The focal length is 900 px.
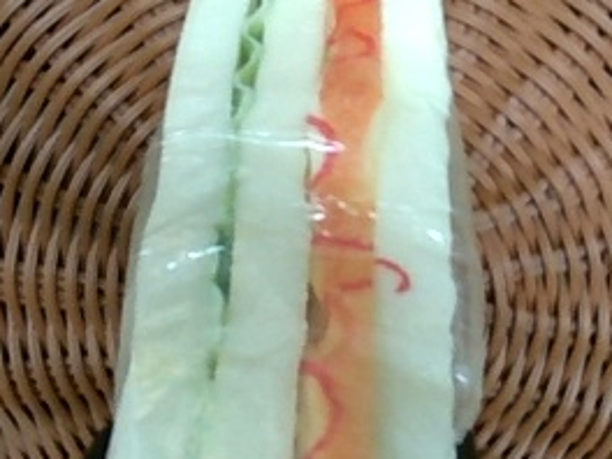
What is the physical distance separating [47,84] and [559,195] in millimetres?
125

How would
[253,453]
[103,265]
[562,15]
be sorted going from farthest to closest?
1. [103,265]
2. [562,15]
3. [253,453]

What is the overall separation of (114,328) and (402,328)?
112mm

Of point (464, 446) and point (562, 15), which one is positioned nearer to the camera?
point (464, 446)

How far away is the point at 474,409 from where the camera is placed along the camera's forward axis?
0.133 meters

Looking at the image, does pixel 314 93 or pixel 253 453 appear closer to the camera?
pixel 253 453

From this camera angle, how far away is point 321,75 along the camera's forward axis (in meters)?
0.154

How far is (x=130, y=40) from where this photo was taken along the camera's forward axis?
0.211 metres

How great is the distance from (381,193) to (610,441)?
0.396 ft

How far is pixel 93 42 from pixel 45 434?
99 mm

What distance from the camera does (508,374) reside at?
0.739 ft

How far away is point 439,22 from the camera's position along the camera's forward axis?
0.535ft

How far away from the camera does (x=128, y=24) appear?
0.212 m

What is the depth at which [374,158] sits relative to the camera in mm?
145

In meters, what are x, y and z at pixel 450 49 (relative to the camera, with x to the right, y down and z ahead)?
(0.034, -0.042, 0.206)

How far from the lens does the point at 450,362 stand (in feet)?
0.433

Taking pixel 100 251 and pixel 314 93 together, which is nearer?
pixel 314 93

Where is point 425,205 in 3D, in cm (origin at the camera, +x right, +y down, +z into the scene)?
(1.9, -0.4, 14.2)

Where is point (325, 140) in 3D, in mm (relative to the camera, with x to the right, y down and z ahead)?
(3, -15, 147)

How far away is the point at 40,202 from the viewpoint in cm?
22.2

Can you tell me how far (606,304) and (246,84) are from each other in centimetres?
11.3

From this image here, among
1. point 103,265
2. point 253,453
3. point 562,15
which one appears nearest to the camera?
point 253,453

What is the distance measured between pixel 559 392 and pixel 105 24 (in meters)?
0.143
